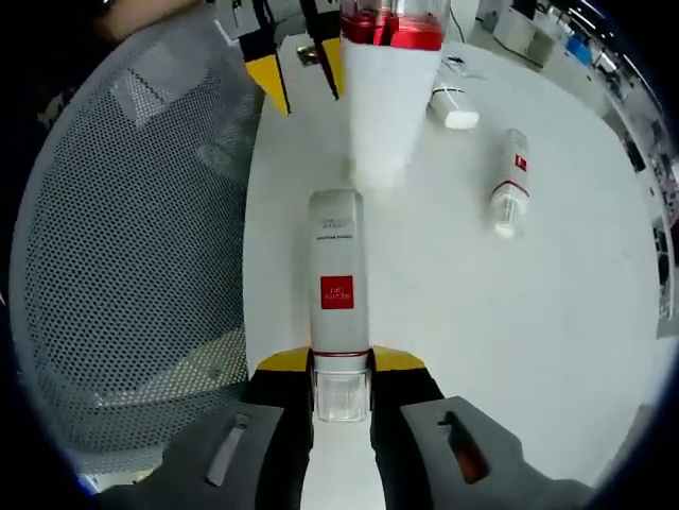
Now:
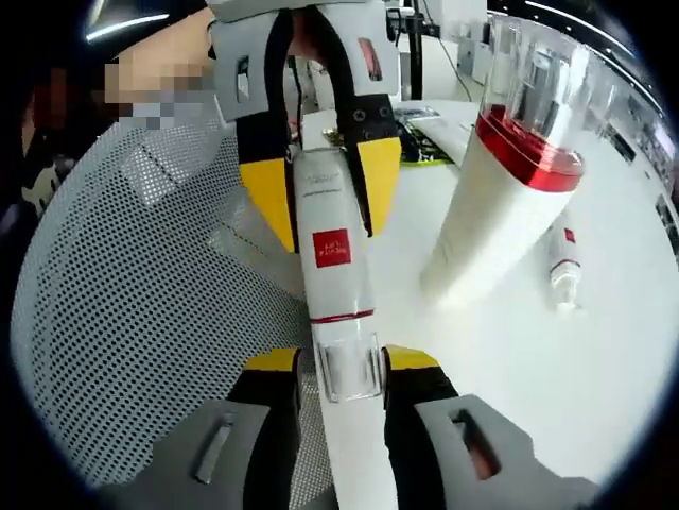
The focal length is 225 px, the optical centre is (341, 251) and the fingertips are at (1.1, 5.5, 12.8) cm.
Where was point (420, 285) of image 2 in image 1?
[344, 171]
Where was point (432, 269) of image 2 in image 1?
[350, 152]
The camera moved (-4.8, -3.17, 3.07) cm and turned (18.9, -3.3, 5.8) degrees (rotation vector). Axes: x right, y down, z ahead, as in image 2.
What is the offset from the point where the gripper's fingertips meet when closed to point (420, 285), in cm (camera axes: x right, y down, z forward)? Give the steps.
In image 1: (344, 171)
Lens distortion: small
With the camera's turn undone = (344, 171) rotated by (-18.9, 3.3, -5.8) degrees = (353, 248)
Disparity in x = 353 - 420 = -67 px
Pixels from centre = 353 - 341 = 12 px
Depth = (focal length * move right - pixels from centre * move ahead) / disparity = (225 * (-4.8) - 12 * 3.07) / (-67) = (-1080 - 36.84) / (-67) = -1116.84 / (-67) = 16.7 cm
Right of the camera ≈ 6.2 cm
Down from the camera ≈ 2.7 cm
From the fingertips = (right, down, depth) - fingertips = (6.2, 2.7, 16.7) - (1.1, 5.5, 12.8) = (5.1, -2.8, 3.9) cm
Between the fingers? no
